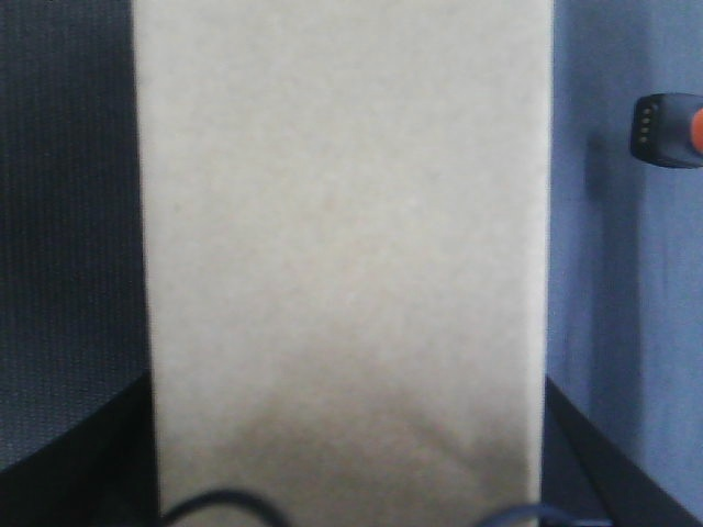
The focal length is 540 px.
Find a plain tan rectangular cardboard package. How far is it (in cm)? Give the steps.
Location: (345, 153)
Edge pixels: (147, 263), (544, 263)
Span in pixels = 544 - 147 = 397 px
Real span ~ 5.4 cm
Distance = focal length * real span / span in pixels = 540 * 5.4 / 397 = 7.3 cm
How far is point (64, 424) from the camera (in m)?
0.142
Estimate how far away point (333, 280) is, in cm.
7.4
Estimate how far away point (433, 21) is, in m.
0.072
